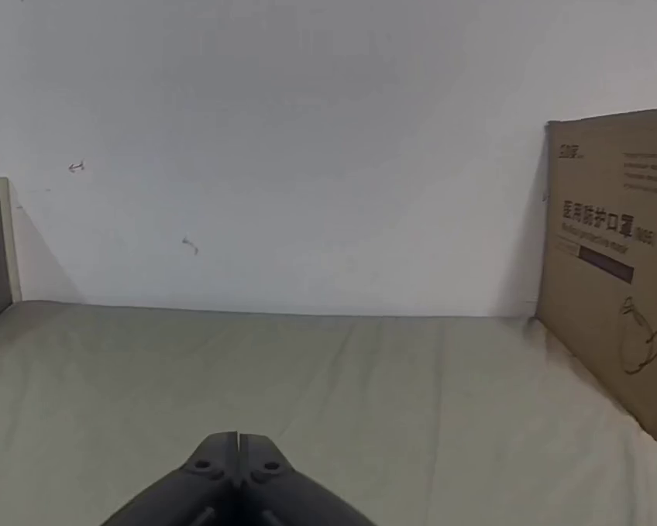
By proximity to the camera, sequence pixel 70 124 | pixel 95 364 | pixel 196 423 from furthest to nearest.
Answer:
pixel 70 124 → pixel 95 364 → pixel 196 423

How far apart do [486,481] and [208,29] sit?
43.63 inches

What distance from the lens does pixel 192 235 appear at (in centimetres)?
110.8

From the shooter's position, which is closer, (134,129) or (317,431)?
(317,431)

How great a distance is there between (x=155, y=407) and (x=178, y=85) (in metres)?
0.794

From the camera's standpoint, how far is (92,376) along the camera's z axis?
0.715 meters

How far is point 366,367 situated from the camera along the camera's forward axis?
2.701 ft

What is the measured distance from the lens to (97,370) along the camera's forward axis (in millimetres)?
736

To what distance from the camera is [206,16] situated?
38.48 inches

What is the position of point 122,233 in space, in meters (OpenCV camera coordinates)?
(-0.559, -0.081, 1.108)

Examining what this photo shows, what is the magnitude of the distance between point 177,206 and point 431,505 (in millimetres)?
920

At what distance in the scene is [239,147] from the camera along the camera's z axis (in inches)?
41.61

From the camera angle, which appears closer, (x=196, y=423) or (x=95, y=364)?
(x=196, y=423)

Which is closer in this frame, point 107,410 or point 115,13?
point 107,410

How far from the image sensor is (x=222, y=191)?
108.2cm

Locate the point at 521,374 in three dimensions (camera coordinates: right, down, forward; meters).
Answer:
(0.378, 0.211, 0.799)

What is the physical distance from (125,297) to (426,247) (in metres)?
0.831

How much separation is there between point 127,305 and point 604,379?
1190 mm

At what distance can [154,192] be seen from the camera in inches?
42.63

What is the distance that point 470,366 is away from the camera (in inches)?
32.92

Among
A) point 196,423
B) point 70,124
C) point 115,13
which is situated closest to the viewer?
point 196,423

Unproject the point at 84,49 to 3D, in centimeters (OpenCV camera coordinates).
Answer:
(-64.8, -59.9, 98.8)

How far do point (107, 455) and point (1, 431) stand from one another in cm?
18.9
